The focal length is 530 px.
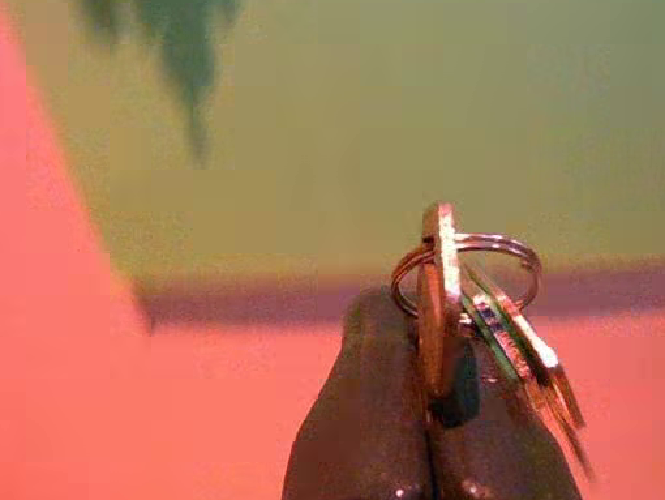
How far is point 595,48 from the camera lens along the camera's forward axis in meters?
0.258

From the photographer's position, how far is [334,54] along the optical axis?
0.273m

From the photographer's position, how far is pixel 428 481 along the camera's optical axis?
0.196ft

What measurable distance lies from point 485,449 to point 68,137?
0.316m

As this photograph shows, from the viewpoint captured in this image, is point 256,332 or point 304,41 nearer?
point 304,41

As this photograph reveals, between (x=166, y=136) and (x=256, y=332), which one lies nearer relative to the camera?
(x=166, y=136)

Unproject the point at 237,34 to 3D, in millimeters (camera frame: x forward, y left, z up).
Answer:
(274, 47, 107)

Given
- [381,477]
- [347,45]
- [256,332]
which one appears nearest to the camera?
[381,477]

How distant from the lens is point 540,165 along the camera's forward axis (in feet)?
0.957

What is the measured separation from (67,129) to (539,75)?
0.259m

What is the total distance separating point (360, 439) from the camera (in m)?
0.061

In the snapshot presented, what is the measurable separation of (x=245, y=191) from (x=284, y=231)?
0.034m

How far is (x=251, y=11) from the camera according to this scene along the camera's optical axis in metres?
0.268

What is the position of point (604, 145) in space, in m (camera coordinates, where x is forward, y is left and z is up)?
(0.282, -0.147, 0.057)

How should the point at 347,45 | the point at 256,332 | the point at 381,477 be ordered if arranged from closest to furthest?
the point at 381,477 < the point at 347,45 < the point at 256,332

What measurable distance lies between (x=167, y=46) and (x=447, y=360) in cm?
26.3

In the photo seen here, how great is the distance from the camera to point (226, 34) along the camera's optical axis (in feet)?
0.902

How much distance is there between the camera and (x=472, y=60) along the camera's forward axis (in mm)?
268

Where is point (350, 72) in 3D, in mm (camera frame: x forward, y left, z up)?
(277, -9, 91)

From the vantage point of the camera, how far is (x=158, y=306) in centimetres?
38.8

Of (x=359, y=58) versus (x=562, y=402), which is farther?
(x=359, y=58)

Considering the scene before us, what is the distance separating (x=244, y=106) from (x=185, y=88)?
3.2 centimetres

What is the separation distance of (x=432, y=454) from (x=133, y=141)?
0.290 m
